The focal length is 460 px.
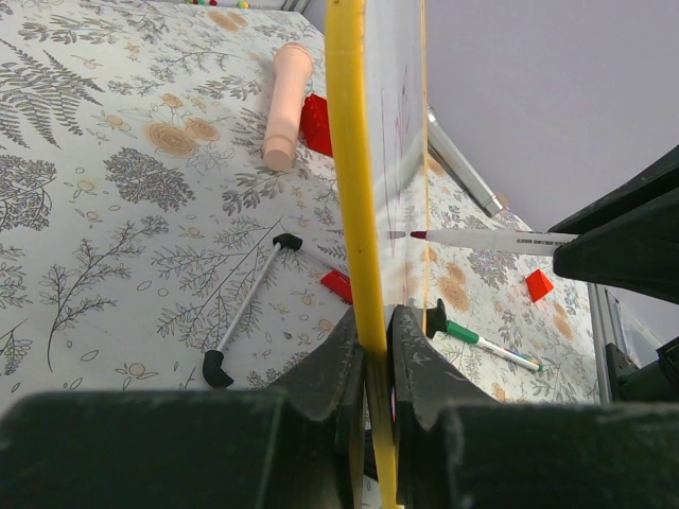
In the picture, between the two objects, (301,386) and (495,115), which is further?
(495,115)

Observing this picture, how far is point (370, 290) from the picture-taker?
9.6 centimetres

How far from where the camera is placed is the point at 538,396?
18.05 inches

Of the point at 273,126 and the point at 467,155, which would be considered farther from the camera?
the point at 467,155

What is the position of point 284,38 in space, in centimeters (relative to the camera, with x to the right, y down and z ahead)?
(-7.9, -32.1, 69.0)

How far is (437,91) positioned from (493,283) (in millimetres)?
393

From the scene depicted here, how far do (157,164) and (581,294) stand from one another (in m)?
0.675

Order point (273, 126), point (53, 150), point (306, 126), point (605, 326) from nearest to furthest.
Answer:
1. point (53, 150)
2. point (273, 126)
3. point (306, 126)
4. point (605, 326)

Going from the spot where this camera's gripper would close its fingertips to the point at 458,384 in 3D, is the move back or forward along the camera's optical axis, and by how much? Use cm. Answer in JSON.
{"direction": "back", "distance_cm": 6.7}

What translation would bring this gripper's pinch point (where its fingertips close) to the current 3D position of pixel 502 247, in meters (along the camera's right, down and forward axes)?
(0.056, -0.023, 0.039)

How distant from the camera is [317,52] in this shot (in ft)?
2.416

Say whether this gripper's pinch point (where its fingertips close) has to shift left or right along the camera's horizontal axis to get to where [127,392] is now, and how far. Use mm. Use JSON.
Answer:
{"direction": "left", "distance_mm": 29}

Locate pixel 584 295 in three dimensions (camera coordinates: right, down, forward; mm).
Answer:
(417, 69, 737)

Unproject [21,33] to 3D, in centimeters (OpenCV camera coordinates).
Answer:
(-24.3, -17.0, 37.6)

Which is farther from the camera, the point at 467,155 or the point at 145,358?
the point at 467,155

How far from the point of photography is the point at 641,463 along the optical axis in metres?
0.029

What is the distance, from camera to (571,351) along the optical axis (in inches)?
22.55

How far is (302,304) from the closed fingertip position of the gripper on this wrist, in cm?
21.1

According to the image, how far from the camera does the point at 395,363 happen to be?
0.097 metres

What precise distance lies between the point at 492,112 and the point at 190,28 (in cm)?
49.2

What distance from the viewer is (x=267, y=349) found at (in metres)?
0.309

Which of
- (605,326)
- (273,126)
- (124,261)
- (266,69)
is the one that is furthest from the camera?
(605,326)

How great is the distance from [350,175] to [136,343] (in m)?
0.222

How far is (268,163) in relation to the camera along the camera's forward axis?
0.442 meters

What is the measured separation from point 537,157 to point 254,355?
663 mm

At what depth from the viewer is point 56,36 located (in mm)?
396

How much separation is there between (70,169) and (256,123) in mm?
208
